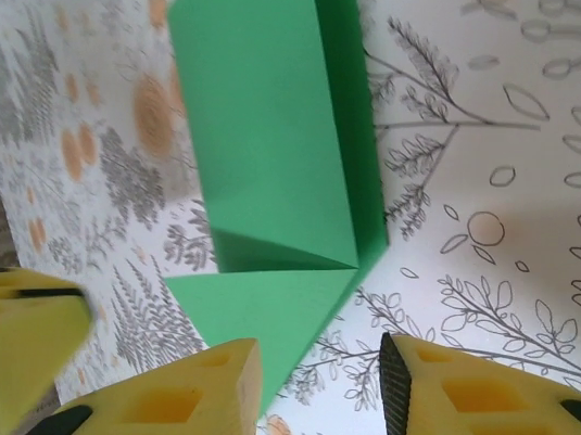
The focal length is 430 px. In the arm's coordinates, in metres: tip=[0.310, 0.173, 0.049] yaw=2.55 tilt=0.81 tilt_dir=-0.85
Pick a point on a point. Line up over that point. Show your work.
Point: pixel (262, 316)
Going straight down, the gripper lands at: (422, 293)
Error right in the image: about -0.053 m
Error up in the image: about -0.023 m
Image right, in the arm's axes = (cos(yaw), sin(yaw)) = (cos(2.55), sin(2.55)) = (-0.830, 0.558)
Image up, in the arm's axes = (-sin(yaw), cos(yaw)) = (-0.558, -0.830)
Move = error right * image right + error up * image up = -0.053 * (-0.830, 0.558) + (-0.023) * (-0.558, -0.830) = (0.057, -0.010) m
Goal = tip + move = (0.310, 0.173) + (0.057, -0.010) = (0.367, 0.163) m
Distance to move = sqrt(0.057^2 + (-0.010)^2) = 0.058 m
Lined up before the move (within 0.02 m)? 0.058 >= 0.02, so no
